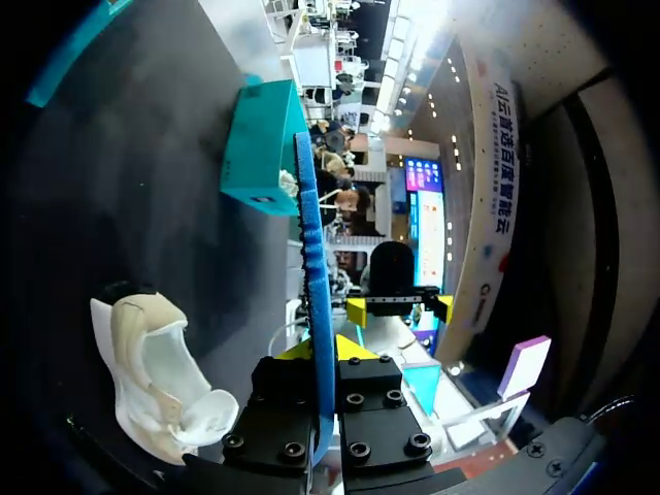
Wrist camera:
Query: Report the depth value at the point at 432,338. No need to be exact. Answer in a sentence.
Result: Looking through the camera, the point at 432,338 is about 19 feet away.
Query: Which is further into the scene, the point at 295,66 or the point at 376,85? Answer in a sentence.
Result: Of the point at 295,66 and the point at 376,85, the one sitting further away is the point at 376,85.
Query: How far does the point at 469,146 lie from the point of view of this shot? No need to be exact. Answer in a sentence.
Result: The depth of the point at 469,146 is 15 feet.
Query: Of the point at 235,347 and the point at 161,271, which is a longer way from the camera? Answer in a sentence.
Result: In terms of distance to the camera, between the point at 235,347 and the point at 161,271 the larger belongs to the point at 235,347.
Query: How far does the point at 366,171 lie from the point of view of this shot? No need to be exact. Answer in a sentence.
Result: The estimated depth of the point at 366,171 from the camera is 20 feet.
